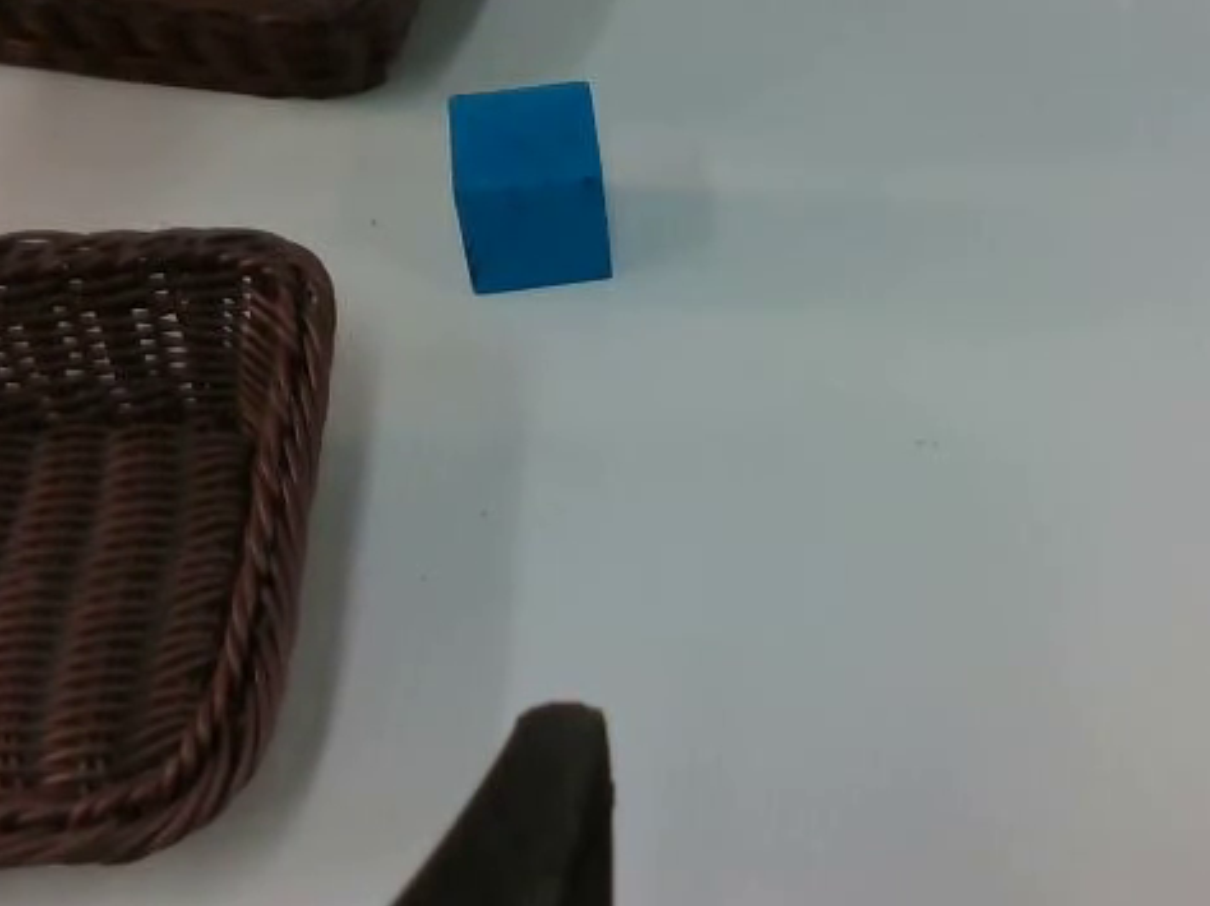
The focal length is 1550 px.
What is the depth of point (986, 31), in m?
0.618
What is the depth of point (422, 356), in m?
0.518
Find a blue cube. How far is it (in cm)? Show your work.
Position in the image: (532, 205)
Endpoints: (517, 91), (540, 286)
Size in pixels = √((540 − 517)² + (286 − 91)²) = 196 px
Real size ≈ 6.6 cm
Depth = focal length × real size / size in pixels = 1550 × 6.6 / 196 = 52.2 cm
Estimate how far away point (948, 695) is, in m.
0.429
